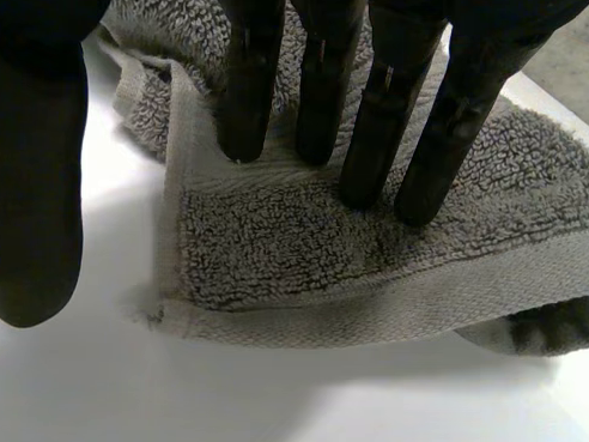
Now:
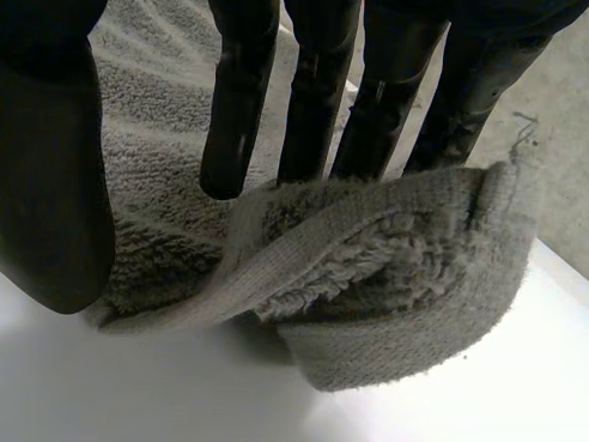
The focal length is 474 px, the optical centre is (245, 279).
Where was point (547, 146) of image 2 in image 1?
out of view
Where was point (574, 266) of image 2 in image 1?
out of view
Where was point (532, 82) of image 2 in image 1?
out of view
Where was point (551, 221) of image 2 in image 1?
out of view
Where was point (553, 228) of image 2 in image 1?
out of view
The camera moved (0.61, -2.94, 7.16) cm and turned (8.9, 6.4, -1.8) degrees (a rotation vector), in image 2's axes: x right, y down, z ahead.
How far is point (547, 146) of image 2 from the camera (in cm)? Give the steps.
In image 1: out of view, so can't triangulate
Depth by eye ≈ 54.2 cm
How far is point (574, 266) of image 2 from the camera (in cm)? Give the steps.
In image 1: out of view, so can't triangulate
Depth by eye ≈ 54.7 cm
